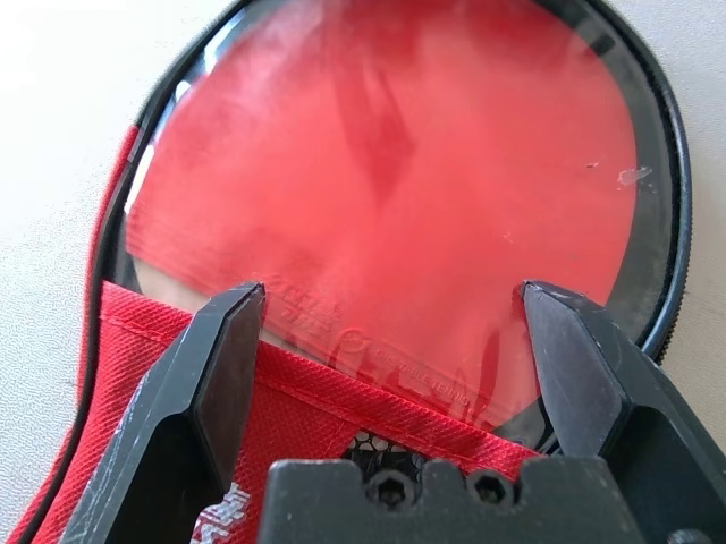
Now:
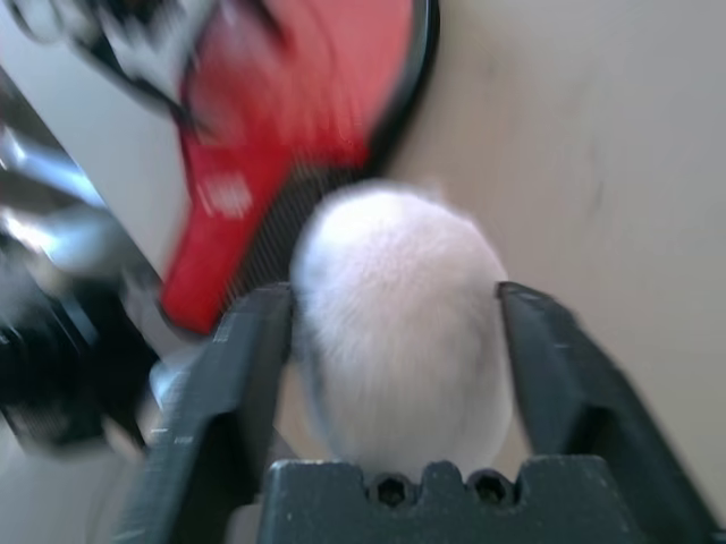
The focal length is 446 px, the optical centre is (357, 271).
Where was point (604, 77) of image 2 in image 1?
out of view
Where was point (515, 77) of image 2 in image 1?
out of view
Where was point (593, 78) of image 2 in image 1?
out of view
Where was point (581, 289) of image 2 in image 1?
out of view
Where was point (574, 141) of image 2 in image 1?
out of view
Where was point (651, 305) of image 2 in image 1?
out of view
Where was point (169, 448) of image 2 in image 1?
on the gripper
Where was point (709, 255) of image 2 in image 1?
out of view
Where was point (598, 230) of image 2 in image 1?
out of view
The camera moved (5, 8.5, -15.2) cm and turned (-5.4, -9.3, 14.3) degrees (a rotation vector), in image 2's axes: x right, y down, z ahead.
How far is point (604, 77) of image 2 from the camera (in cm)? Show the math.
Same point in image 1: out of view, so can't triangulate
Depth by eye: about 24.9 cm
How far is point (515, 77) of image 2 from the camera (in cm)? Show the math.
Same point in image 1: out of view, so can't triangulate
Depth by eye: about 26.6 cm
